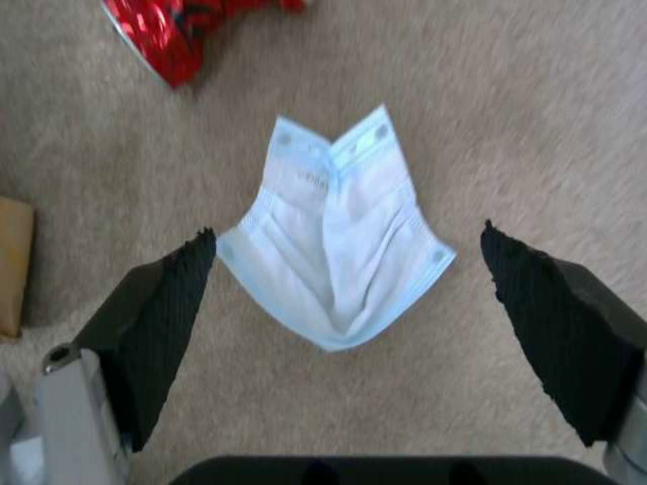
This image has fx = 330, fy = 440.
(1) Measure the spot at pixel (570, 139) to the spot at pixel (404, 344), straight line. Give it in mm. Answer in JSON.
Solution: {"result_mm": 143}
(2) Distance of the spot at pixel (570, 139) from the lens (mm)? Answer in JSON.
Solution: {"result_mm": 204}
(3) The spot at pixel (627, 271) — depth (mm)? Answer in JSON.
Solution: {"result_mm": 206}
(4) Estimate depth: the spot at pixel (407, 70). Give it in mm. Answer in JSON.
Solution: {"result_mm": 213}
